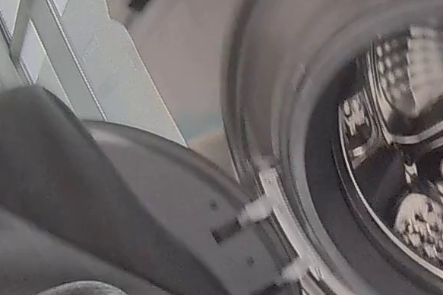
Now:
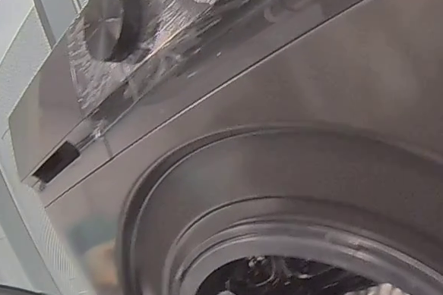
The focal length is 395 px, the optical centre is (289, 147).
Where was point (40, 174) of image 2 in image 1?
[136, 4]
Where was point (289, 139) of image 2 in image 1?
out of view
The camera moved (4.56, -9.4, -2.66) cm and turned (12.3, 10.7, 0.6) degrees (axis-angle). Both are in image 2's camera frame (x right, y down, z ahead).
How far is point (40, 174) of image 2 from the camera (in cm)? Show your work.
Same point in image 1: (136, 4)
Lens distortion: too large to triangulate
Depth ~ 38.4 cm
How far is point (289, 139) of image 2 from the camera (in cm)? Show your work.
Same point in image 1: out of view, so can't triangulate
Depth ~ 22.1 cm
